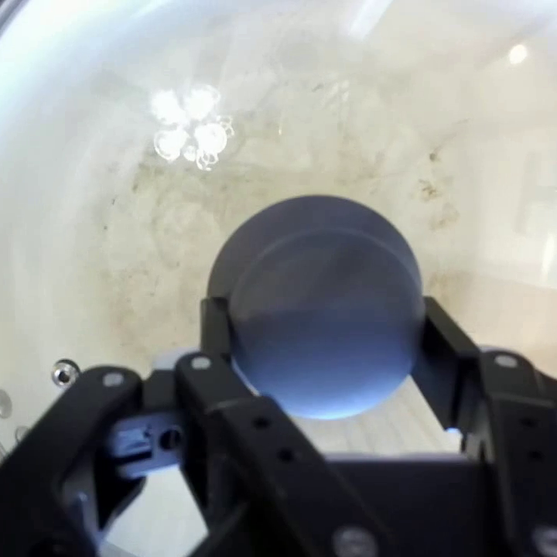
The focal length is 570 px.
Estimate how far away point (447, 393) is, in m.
0.138
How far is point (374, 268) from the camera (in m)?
0.154
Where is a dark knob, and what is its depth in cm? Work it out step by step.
Position in the image: (322, 301)
Edge pixels: (232, 236), (409, 373)
Size in the image = √((409 - 232)² + (373 - 236)²) = 224 px
Physical size ≈ 6.3 cm
Depth = focal length · physical size / size in the image = 570 · 6.3 / 224 = 16.0 cm
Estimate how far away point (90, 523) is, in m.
0.097
